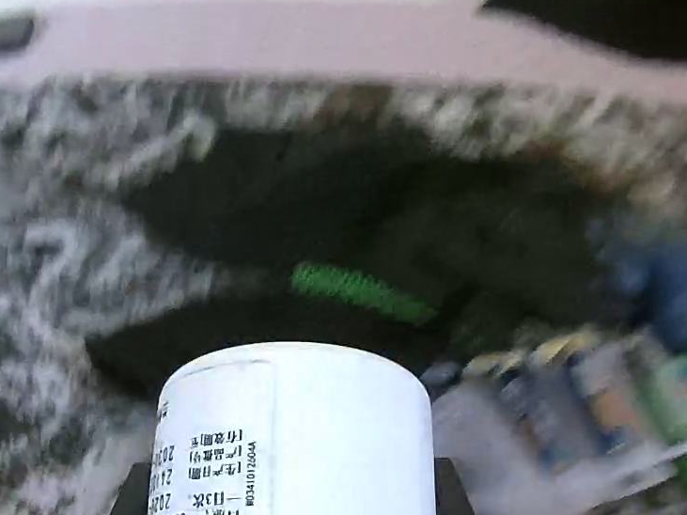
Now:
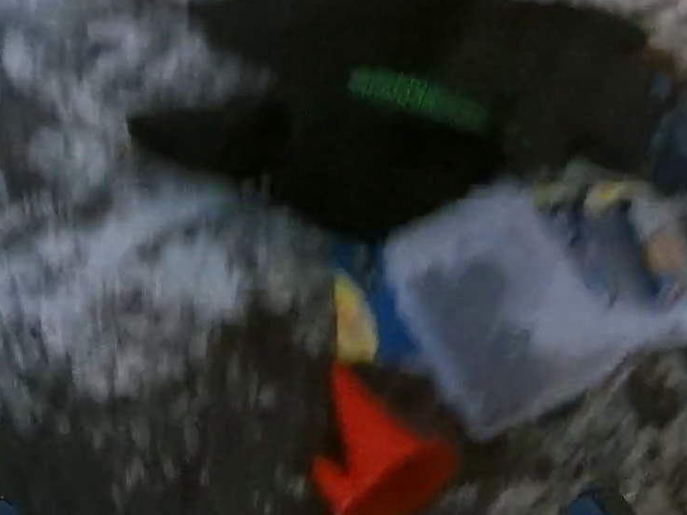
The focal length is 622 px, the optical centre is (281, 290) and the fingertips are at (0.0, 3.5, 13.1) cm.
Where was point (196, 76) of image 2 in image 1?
[142, 282]
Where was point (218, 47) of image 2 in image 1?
[158, 245]
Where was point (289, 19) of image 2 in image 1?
[226, 205]
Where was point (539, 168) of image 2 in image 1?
[487, 350]
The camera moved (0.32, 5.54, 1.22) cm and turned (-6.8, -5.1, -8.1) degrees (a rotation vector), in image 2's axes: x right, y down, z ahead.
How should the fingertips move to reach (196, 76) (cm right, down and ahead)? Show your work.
Same point in image 1: (142, 282)
Lens distortion: too large to triangulate
Estimated depth ≈ 27.1 cm
Right of the camera ≈ -3.9 cm
Down from the camera ≈ -9.8 cm
From the fingertips = (right, down, depth) - fingertips = (-3.9, -9.8, 27.1) - (0.0, 3.5, 13.1) = (-3.9, -13.3, 14.0) cm
If I closed now, would that point be between the fingertips? no
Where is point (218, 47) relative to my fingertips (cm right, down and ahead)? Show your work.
Same point in image 1: (158, 245)
Lens distortion: too large to triangulate
Estimated depth ≈ 28.2 cm
Right of the camera ≈ -3.0 cm
Down from the camera ≈ -11.7 cm
From the fingertips = (right, down, depth) - fingertips = (-3.0, -11.7, 28.2) - (0.0, 3.5, 13.1) = (-3.0, -15.2, 15.1) cm
If I closed now, would that point be between the fingertips? no
